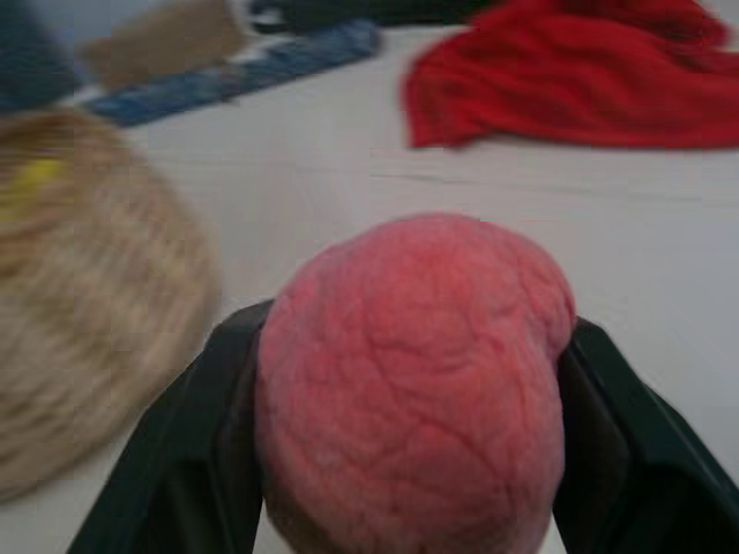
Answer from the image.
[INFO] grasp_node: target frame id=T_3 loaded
<question>How far does the camera sit from the basket at (92,290)?</question>
<answer>18.7 cm</answer>
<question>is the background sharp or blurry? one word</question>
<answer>Blurry</answer>
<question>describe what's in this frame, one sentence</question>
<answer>A dark gripper holds a pink, wrinkled, soft-looking object over a white surface, with a woven basket on the left and red and blue fabric in the blurry background.</answer>
<question>How far into the scene is the spot at pixel (555,140), counting from the camera?</question>
<answer>33.9 cm</answer>
<question>Estimate the camera's range to the point at (413,376).</question>
<answer>5.7 cm</answer>
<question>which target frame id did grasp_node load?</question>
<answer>grasp_node loaded target frame id T_3.</answer>
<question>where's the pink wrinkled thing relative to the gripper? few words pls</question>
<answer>between the gripper's jaws</answer>
<question>How far off is the spot at pixel (625,411) from whoever took this picture?</question>
<answer>6.0 cm</answer>
